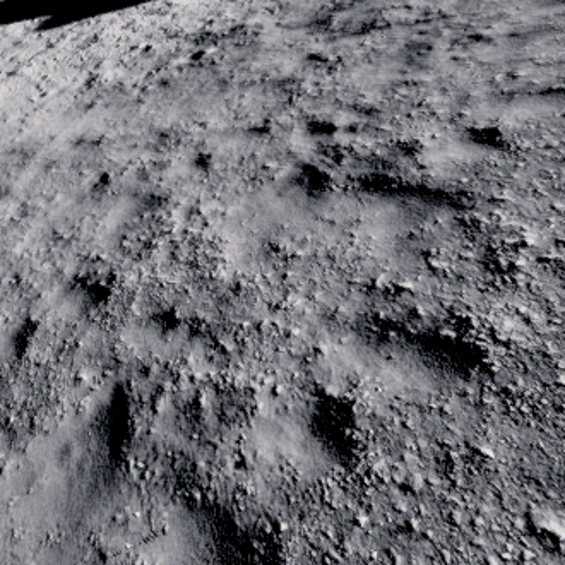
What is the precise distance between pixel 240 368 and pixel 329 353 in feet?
2.60

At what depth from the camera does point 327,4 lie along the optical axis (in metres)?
15.1

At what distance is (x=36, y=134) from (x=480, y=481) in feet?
42.3

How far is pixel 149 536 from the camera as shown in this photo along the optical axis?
3.83 meters

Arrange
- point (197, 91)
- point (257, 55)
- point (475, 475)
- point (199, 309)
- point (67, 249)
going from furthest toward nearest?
point (257, 55)
point (197, 91)
point (67, 249)
point (199, 309)
point (475, 475)

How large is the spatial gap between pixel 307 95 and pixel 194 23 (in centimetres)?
1112

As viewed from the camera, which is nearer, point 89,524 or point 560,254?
point 89,524

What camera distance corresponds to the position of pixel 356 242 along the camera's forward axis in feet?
19.3

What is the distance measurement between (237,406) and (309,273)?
1724 mm

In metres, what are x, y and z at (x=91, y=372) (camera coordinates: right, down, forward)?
(-1.99, 0.94, 5.40)

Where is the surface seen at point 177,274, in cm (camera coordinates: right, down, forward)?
(-127, -9, 636)

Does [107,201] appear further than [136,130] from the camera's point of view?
No

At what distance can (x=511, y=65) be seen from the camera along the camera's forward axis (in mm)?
8049

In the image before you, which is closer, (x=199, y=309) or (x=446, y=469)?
(x=446, y=469)

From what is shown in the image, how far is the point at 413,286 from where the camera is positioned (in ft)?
16.7

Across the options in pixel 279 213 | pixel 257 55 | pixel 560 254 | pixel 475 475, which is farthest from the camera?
pixel 257 55

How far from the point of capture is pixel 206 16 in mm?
19162

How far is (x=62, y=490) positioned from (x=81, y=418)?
0.76 metres

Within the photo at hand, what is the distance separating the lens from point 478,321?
4577 mm

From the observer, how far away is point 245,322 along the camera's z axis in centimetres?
536

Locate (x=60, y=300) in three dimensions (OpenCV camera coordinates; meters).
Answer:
(-2.86, 0.23, 6.65)

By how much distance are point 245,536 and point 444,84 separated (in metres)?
6.85

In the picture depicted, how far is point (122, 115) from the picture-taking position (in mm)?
12227
